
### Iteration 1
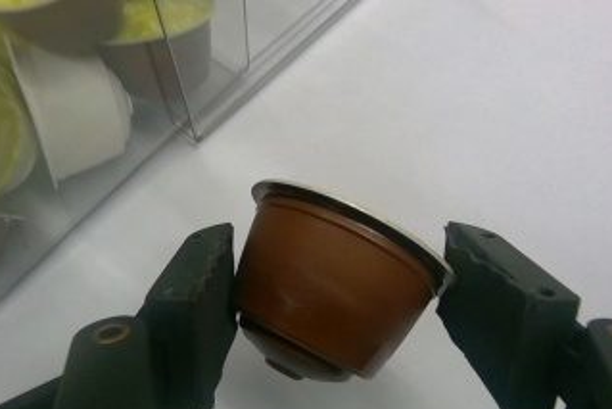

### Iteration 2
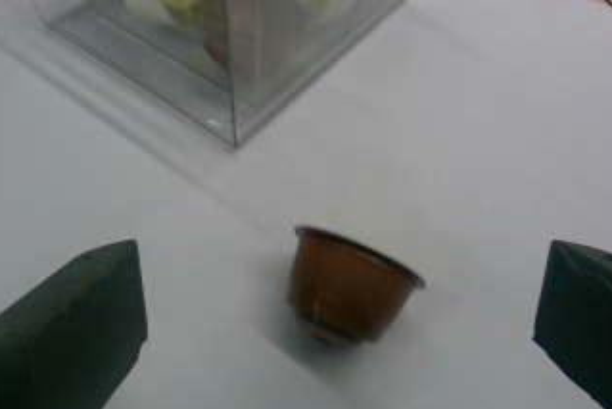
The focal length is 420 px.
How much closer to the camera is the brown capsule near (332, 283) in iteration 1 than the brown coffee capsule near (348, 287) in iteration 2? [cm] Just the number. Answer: 6.6
